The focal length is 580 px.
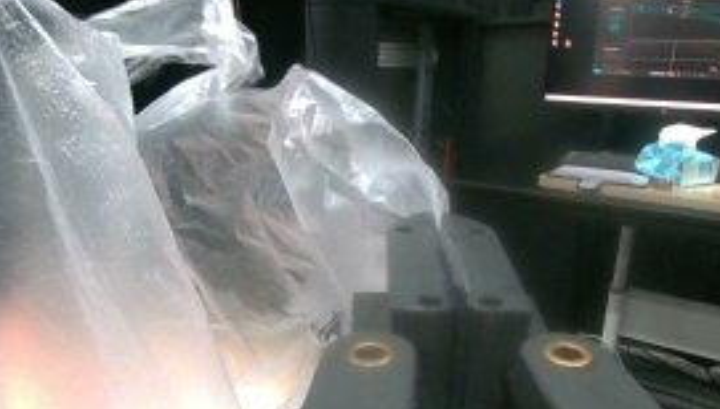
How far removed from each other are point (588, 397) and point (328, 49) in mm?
1561

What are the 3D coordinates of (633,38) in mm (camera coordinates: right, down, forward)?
(668, -404, 1403)

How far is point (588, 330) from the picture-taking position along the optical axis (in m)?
1.669

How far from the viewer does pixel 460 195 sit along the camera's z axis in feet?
3.610

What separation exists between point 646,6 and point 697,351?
894 millimetres

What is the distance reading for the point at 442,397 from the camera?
8.1 cm

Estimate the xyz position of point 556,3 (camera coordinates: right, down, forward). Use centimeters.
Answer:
(50.0, -50.8, 147.8)

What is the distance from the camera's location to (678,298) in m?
1.487

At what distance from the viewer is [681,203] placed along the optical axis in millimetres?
1001

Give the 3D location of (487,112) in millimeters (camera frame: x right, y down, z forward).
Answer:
(436, -310, 1974)

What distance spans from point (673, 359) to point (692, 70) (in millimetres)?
975

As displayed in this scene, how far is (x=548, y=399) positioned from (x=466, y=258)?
3.3 centimetres

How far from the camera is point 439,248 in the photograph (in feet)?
0.333

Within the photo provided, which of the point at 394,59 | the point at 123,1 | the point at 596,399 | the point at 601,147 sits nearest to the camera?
the point at 596,399

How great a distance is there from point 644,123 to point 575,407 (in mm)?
1781

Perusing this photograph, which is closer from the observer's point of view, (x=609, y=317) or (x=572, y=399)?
(x=572, y=399)

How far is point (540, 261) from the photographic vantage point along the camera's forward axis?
5.803ft

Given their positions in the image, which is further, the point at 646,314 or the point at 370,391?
the point at 646,314

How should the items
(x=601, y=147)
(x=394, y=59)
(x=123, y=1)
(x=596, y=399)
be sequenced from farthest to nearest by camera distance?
1. (x=394, y=59)
2. (x=601, y=147)
3. (x=123, y=1)
4. (x=596, y=399)

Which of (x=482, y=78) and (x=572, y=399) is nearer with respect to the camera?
(x=572, y=399)

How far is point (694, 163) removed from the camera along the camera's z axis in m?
1.139

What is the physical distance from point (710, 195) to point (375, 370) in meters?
1.191

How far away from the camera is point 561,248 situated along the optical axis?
5.586 feet
